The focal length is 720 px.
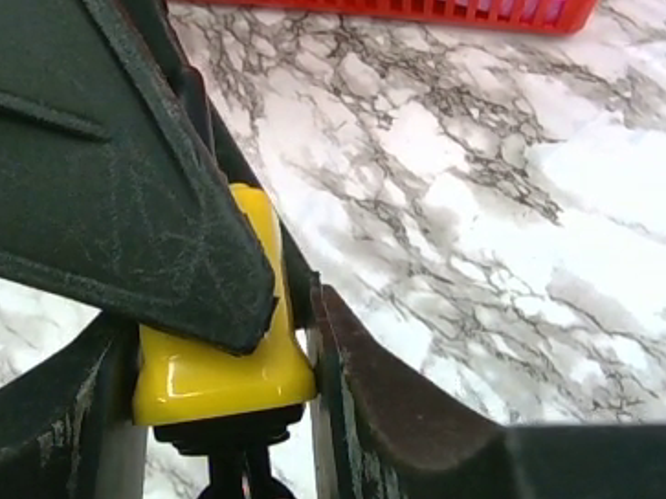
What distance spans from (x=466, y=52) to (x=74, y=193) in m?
0.44

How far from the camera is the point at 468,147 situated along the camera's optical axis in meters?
0.47

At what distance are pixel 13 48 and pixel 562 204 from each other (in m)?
0.39

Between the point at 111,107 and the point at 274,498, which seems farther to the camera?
the point at 274,498

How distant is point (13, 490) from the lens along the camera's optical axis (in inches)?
2.47

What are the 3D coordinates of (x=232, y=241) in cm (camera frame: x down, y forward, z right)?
(-0.1, 10.1, -1.4)

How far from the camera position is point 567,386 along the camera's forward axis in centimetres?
40.7

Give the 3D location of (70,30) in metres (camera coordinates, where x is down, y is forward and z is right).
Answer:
(-0.032, 0.102, -0.039)

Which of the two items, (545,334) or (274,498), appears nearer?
(274,498)

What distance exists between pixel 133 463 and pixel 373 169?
0.37 m

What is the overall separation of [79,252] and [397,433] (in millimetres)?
52

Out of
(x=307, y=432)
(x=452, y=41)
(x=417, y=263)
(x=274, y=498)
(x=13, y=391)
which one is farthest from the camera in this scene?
(x=452, y=41)

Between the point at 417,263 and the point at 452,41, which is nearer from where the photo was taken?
the point at 417,263

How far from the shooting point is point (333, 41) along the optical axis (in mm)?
514

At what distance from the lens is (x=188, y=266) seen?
101 mm

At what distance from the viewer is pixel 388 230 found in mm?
453

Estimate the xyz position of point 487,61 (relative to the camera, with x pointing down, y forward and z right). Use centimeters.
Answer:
(-12.8, 49.3, 10.4)

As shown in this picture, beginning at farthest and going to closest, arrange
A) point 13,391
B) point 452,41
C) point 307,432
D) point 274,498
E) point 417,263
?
point 452,41 → point 417,263 → point 307,432 → point 274,498 → point 13,391

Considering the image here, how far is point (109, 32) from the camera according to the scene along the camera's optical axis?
99mm

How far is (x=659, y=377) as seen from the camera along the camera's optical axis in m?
0.40

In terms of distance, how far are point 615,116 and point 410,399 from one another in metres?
0.42

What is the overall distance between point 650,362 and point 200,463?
25.3 centimetres

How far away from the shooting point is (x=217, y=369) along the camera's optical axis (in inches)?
4.17
